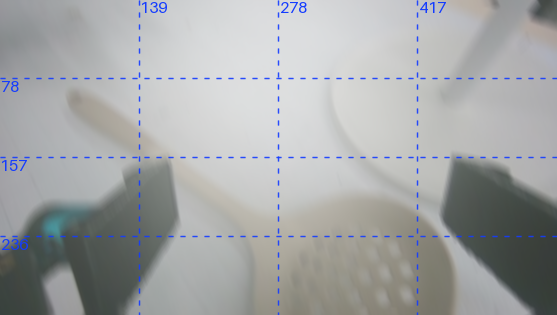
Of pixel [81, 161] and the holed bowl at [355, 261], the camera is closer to the holed bowl at [355, 261].
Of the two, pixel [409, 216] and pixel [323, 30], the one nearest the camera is pixel [409, 216].
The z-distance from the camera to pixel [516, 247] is 6.7 centimetres.
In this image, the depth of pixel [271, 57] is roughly 30.0 centimetres.
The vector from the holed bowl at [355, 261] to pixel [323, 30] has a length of 25.8 centimetres.
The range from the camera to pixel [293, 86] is 27.4 centimetres.
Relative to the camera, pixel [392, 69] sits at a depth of 26.5 centimetres.
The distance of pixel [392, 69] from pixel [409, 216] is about 15.7 centimetres.
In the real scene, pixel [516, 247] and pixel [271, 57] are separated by 27.3 centimetres, point to point.
